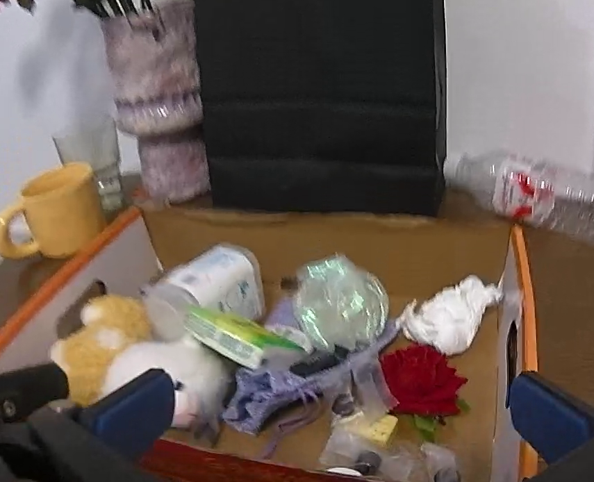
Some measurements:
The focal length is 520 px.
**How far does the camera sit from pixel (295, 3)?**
Approximately 0.464 metres

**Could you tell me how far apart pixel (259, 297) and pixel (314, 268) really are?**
Approximately 0.067 metres

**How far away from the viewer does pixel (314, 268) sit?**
Approximately 0.347 metres

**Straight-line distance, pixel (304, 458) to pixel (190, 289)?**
Approximately 0.134 metres

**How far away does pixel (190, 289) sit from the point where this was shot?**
Approximately 0.345 metres

